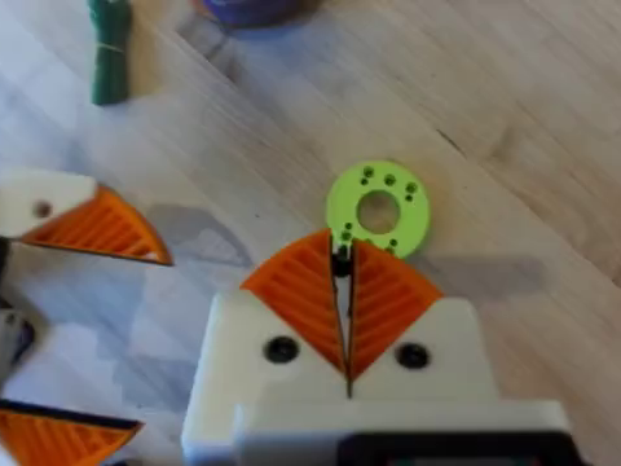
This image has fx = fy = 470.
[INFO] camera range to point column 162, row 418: 43.0 cm.
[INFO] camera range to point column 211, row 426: 11.6 cm.
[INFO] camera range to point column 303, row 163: 42.5 cm.
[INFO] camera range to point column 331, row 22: 42.6 cm.
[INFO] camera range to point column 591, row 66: 40.4 cm.
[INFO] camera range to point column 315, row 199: 42.3 cm.
